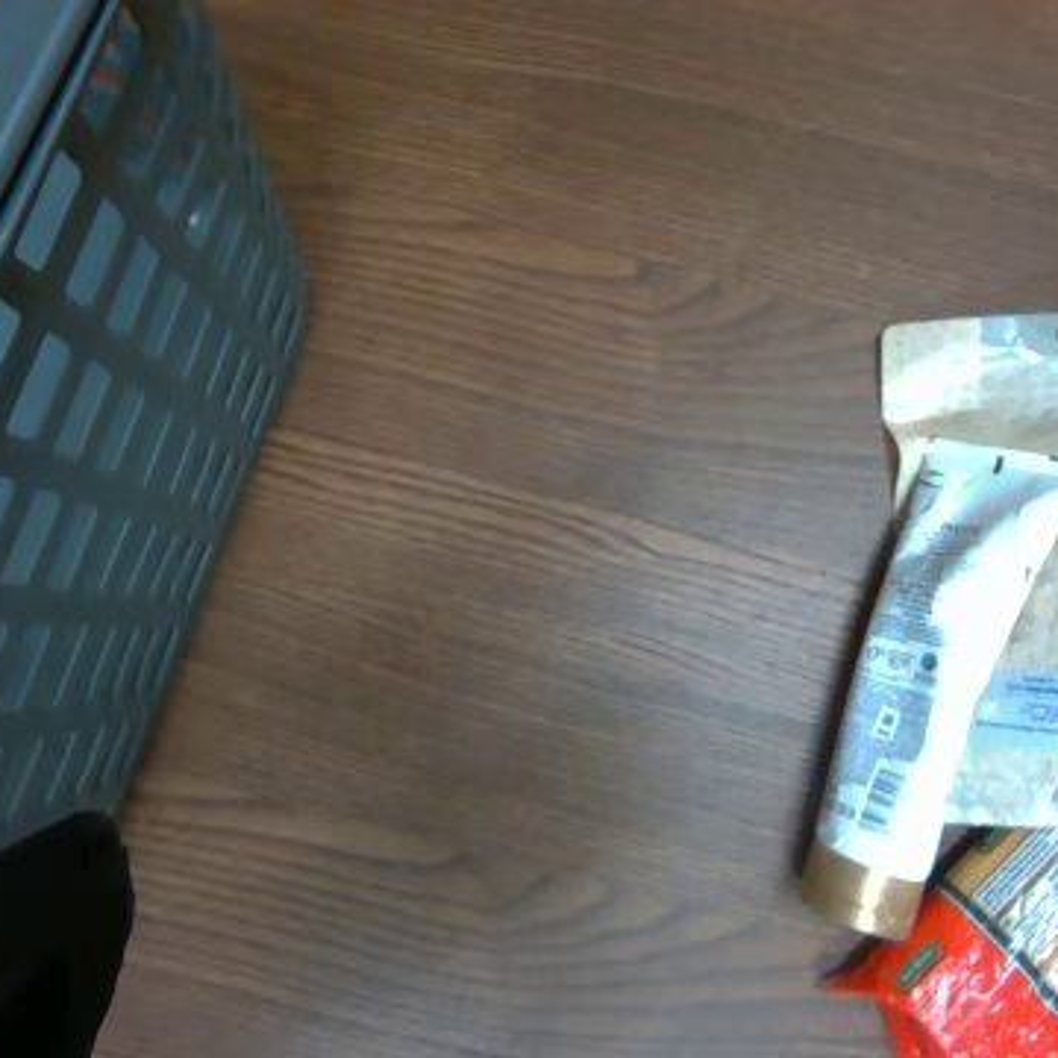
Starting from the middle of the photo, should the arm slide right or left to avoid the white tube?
left

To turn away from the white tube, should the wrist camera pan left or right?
left

